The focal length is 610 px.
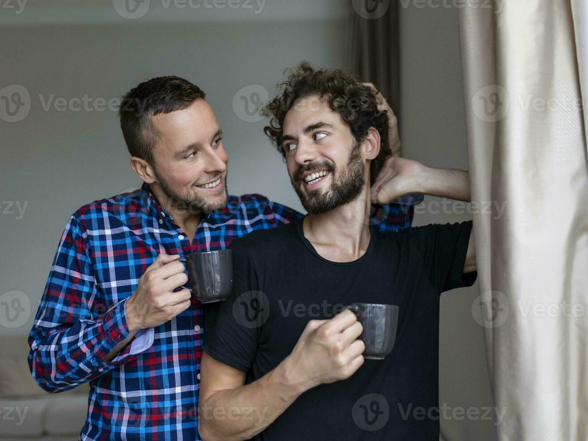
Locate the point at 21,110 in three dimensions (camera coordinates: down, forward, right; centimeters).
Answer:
(-87, 476, -215)

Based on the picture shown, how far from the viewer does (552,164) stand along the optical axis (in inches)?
45.4

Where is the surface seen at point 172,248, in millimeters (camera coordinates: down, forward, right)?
(78, 1693, -338)

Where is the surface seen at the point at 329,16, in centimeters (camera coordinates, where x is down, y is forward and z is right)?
(-153, 460, 27)

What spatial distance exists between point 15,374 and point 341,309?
3.35 m

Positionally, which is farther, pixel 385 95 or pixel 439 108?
pixel 385 95

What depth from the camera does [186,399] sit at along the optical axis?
1579mm

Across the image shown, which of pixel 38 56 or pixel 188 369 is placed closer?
pixel 188 369

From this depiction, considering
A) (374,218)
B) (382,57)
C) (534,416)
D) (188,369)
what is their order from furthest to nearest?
1. (382,57)
2. (374,218)
3. (188,369)
4. (534,416)

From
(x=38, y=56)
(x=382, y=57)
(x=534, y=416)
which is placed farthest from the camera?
(x=38, y=56)

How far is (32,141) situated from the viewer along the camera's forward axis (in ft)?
15.3

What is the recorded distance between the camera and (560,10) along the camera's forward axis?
3.75ft

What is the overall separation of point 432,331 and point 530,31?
0.75 m

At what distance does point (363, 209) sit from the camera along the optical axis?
5.54 ft

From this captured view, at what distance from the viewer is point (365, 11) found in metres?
3.95

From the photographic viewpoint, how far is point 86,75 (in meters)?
4.60

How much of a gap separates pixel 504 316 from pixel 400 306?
0.38m

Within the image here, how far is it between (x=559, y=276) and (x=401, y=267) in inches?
18.7

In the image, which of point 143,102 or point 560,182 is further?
point 143,102

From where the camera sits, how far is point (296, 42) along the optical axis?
15.2 feet

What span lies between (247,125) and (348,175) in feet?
10.5

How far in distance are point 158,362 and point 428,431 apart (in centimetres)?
70

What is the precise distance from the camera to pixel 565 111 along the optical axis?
115 centimetres
